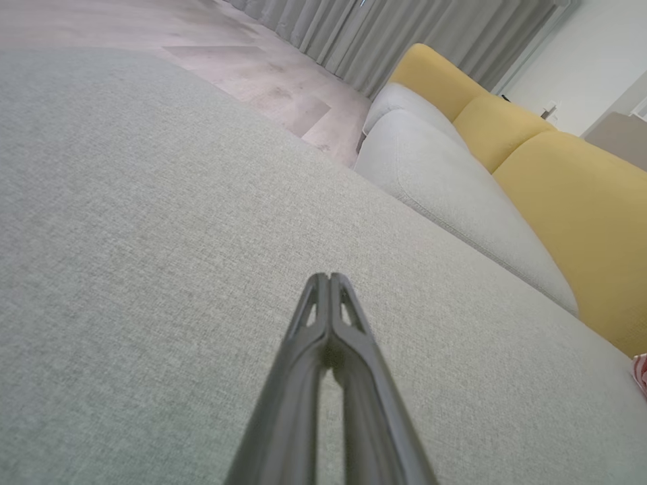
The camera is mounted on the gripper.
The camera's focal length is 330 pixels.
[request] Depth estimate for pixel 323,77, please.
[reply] 290 centimetres or so.
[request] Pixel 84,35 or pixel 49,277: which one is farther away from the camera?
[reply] That would be pixel 84,35.
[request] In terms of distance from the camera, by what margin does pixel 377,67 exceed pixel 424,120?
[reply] I'd say 174 centimetres.
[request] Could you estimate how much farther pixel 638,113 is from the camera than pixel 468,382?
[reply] by 126 centimetres
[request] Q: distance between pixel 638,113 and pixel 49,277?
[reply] Around 217 centimetres.
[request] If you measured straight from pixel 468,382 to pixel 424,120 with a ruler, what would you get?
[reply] That's roughly 149 centimetres.
